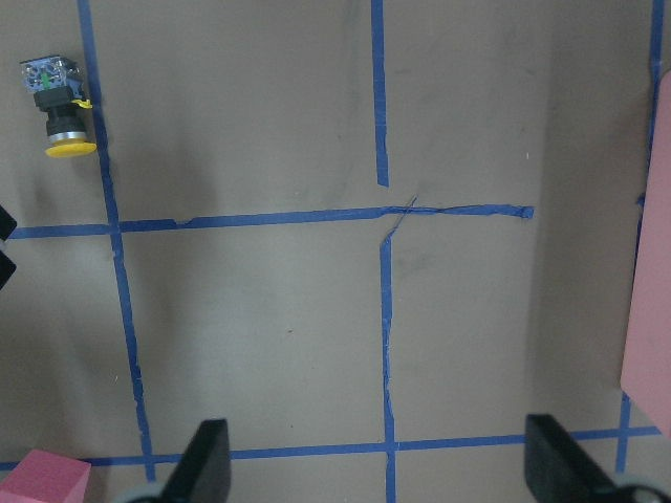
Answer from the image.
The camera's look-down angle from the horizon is 78°.
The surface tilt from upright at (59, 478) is 0°.
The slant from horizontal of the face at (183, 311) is 0°.
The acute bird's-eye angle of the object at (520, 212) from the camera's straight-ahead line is 89°.
